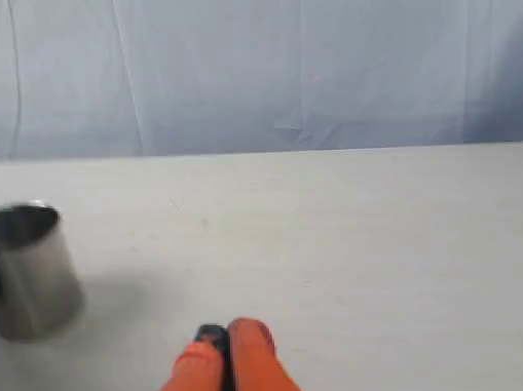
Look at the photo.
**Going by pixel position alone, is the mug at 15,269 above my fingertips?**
yes

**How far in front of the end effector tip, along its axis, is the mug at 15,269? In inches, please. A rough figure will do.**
10

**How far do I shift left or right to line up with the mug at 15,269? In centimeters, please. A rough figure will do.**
16 left

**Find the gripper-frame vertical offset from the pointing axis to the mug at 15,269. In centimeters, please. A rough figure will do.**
9 down

